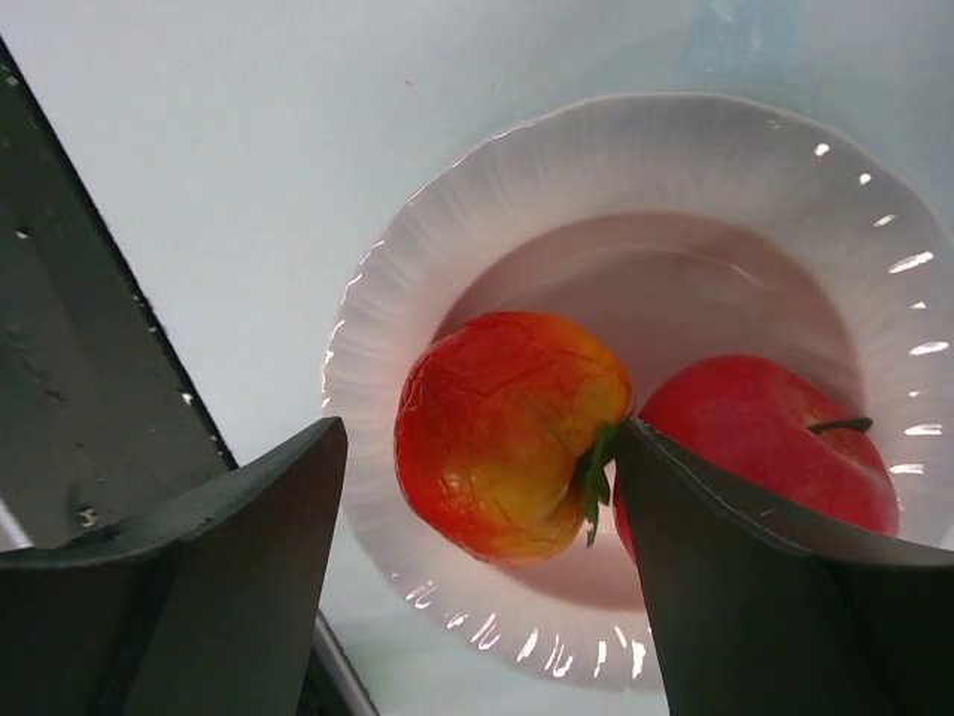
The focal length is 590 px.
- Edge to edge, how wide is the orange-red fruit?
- 56 mm
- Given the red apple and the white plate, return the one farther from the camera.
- the white plate
